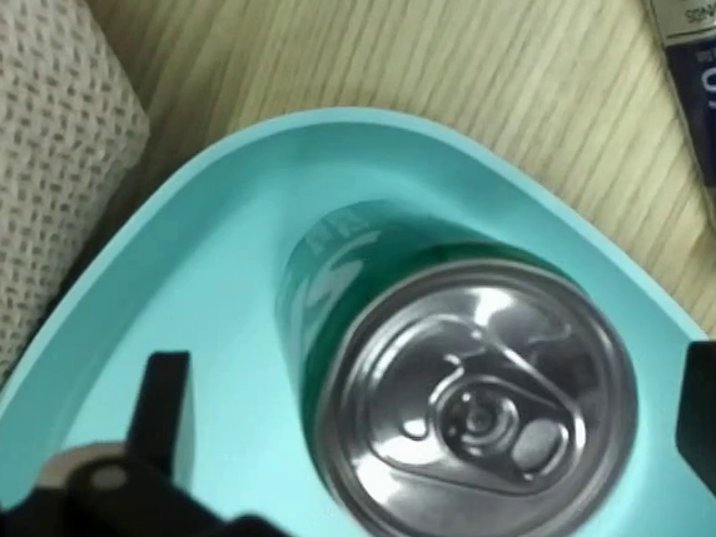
[request] Tell me how far into the scene the can seen at (x=478, y=414) sits, measured from the camera. (Unit: inches) Digits only.
[reply] 6.1
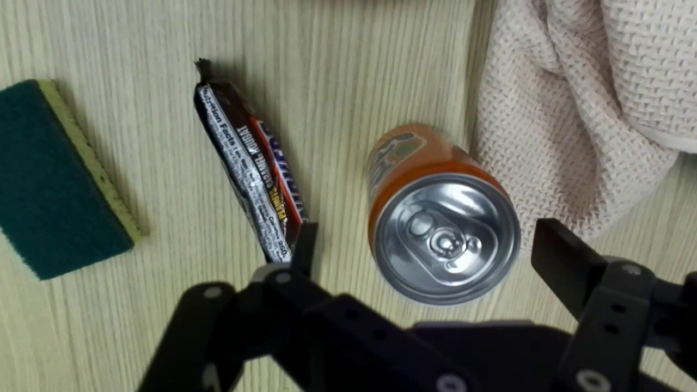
[request] Tell me how far into the scene point (x=27, y=181) sits, measured from the camera. (Unit: inches) Digits only.
[reply] 9.1
